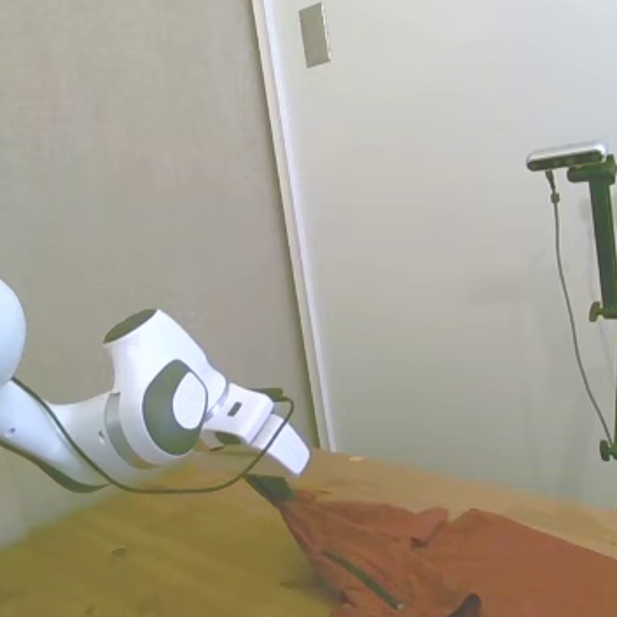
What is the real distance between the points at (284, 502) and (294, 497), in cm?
2.0
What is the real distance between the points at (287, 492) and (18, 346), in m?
0.450
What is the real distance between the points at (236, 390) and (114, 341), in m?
0.156
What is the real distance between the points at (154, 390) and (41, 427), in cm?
12.1
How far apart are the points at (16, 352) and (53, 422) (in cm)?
17.7
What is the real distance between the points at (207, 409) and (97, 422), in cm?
11.1
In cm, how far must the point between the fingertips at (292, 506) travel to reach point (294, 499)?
1.6
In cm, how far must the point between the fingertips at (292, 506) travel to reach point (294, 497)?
1.8
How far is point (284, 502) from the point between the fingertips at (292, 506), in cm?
2.9
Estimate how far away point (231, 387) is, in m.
0.828
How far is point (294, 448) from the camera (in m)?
0.819
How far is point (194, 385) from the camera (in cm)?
73.9
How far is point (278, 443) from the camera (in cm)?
80.5
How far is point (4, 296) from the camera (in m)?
0.550
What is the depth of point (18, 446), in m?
0.692
